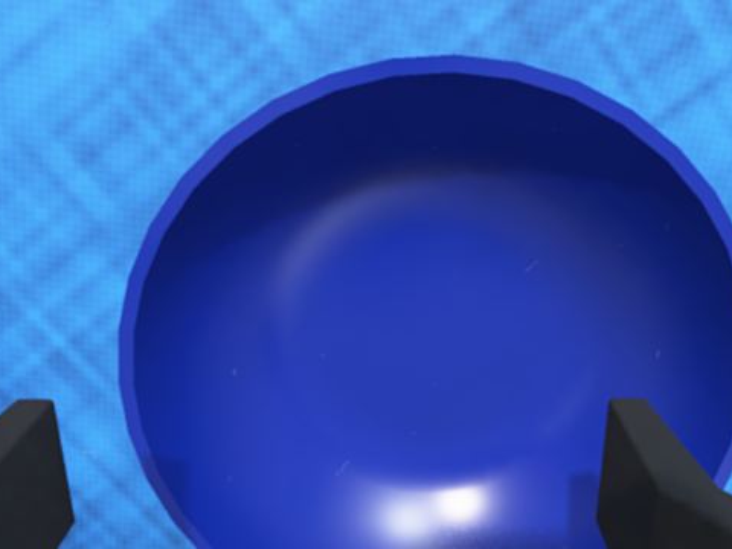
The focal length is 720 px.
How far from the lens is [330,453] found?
0.597 feet

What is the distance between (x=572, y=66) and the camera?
0.522ft

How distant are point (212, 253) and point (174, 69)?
0.143ft

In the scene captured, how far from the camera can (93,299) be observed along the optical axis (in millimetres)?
181

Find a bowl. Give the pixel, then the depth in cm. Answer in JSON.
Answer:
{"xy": [429, 313], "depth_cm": 17.4}

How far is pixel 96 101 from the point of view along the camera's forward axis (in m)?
0.167

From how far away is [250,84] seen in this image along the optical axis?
164 millimetres

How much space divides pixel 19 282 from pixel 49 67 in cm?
5.3

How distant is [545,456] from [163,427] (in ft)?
0.300

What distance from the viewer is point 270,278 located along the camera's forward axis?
0.554 ft

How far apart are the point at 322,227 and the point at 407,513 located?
7.5 cm

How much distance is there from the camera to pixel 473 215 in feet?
0.545

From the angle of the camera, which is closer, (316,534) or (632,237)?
(632,237)

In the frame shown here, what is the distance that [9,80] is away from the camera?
0.167m

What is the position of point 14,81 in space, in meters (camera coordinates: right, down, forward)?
(-0.079, -0.043, 0.167)

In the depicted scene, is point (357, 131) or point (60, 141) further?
point (60, 141)

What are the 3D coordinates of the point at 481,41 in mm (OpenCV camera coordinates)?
(26, -52, 159)
